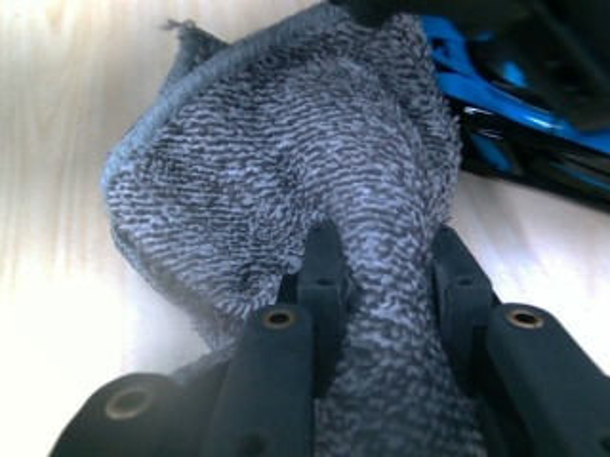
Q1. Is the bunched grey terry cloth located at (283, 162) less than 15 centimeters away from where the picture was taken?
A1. yes

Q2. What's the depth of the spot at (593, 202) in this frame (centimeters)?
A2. 10.7 centimeters

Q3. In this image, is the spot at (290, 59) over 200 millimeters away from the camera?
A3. no

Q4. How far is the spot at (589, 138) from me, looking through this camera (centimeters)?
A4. 9.4 centimeters

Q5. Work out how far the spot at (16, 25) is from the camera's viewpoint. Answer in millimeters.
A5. 234 millimeters

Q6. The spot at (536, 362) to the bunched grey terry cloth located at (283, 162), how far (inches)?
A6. 2.7 inches

